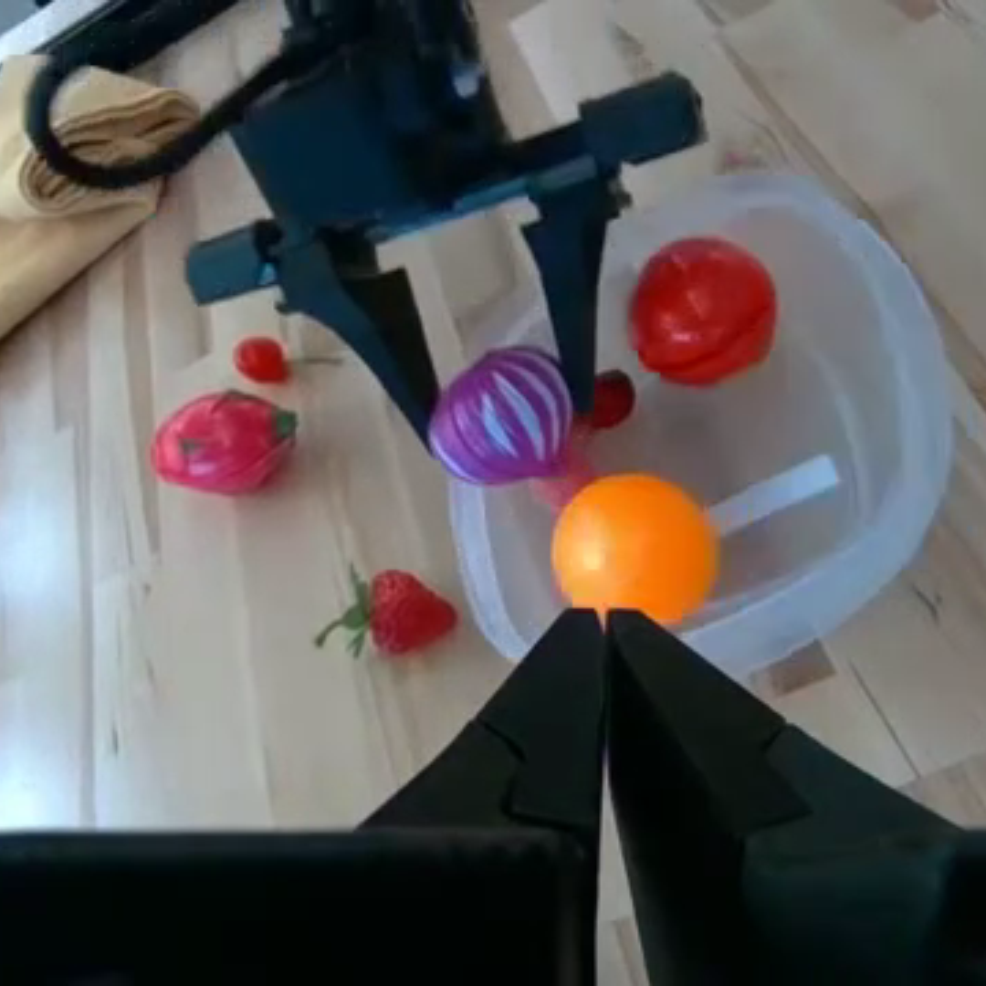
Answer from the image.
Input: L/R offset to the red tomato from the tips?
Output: Around 0.05 metres right.
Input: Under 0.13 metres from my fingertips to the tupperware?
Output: no
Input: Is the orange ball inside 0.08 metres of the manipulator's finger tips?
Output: no
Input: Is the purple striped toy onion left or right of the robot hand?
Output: Left!
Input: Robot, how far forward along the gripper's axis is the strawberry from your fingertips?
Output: Around 0.21 metres forward.
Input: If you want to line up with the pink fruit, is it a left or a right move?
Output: From what I can see, left.
